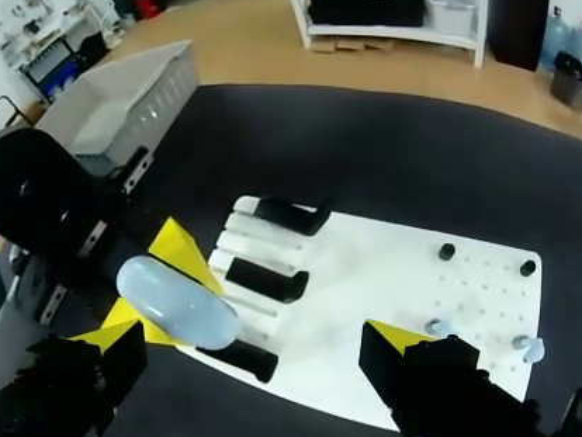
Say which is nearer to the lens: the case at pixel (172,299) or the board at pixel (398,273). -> the case
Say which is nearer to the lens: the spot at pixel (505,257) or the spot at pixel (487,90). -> the spot at pixel (505,257)
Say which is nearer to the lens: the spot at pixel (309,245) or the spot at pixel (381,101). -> the spot at pixel (309,245)
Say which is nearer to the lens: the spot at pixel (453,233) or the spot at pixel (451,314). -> the spot at pixel (451,314)
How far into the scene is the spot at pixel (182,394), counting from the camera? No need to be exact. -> roughly 21 cm
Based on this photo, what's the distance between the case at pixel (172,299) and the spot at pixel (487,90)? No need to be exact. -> roughly 177 cm
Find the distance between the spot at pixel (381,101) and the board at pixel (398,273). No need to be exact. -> roughly 21 cm
